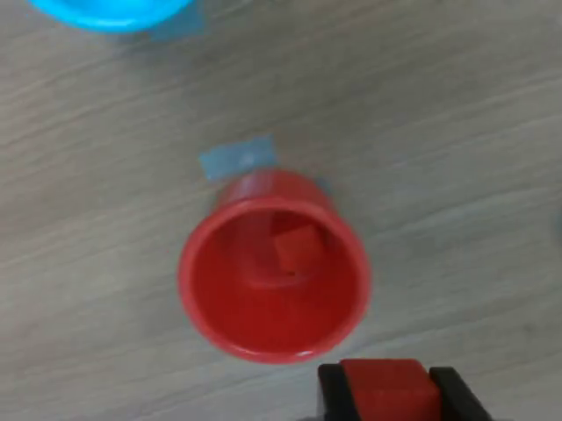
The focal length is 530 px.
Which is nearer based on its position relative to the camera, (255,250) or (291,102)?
(291,102)

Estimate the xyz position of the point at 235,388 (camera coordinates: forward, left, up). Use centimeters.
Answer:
(37.9, 3.1, -12.5)

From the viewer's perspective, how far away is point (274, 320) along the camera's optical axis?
0.311 meters

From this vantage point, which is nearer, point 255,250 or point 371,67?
point 371,67

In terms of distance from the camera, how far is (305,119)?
0.310 m

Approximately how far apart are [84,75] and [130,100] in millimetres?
27

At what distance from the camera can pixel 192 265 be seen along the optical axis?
0.262m

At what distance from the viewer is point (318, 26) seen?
0.292m

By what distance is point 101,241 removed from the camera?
13.21 inches

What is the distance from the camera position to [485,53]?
298 mm

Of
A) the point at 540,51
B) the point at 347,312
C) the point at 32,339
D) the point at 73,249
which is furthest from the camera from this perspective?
the point at 32,339

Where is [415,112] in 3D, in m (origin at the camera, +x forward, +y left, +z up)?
(0.309, -0.078, 0.057)

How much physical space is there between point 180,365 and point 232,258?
0.094 m

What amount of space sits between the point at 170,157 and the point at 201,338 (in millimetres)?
127

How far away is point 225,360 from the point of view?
1.216 ft

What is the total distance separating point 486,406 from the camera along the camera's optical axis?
1.274ft

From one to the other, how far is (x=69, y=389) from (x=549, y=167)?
345 mm

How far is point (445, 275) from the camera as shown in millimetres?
348

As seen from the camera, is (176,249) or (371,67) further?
(176,249)

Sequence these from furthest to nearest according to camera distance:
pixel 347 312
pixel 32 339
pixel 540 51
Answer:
1. pixel 32 339
2. pixel 540 51
3. pixel 347 312

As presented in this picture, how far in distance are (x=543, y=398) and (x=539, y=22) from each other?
0.259 m

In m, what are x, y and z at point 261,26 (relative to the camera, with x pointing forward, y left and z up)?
(0.292, 0.010, 0.100)

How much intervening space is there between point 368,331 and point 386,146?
0.128m
